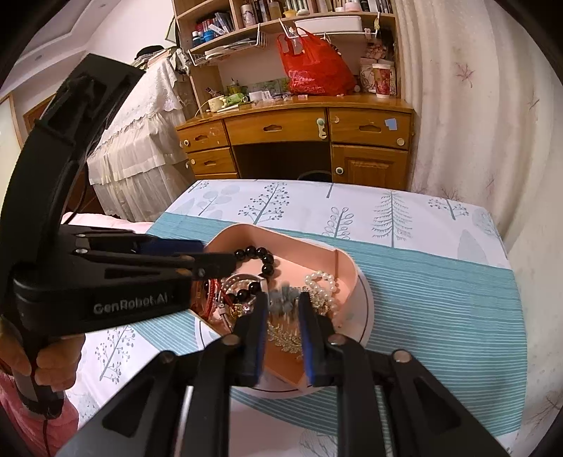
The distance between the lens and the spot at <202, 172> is 117.2 cm.
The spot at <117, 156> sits 115.9 cm from the camera.
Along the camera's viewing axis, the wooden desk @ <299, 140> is 86.0 cm out.
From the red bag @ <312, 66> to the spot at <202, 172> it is 84.3 cm.
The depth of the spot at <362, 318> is 20.2 cm.
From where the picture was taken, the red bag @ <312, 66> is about 68.8 cm away.
